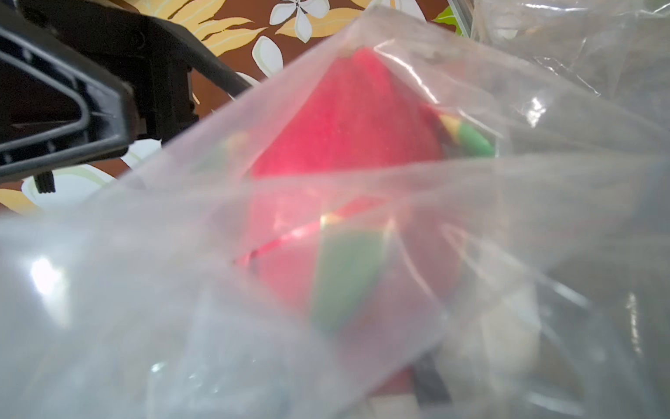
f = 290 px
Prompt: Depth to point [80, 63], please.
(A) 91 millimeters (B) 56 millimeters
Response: A

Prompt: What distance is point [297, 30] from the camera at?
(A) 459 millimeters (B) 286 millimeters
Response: A

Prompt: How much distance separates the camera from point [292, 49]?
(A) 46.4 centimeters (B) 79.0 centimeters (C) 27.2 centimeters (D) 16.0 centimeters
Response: A

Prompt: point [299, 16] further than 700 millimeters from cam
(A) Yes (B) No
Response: B

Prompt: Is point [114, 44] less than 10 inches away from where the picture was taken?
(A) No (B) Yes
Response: B

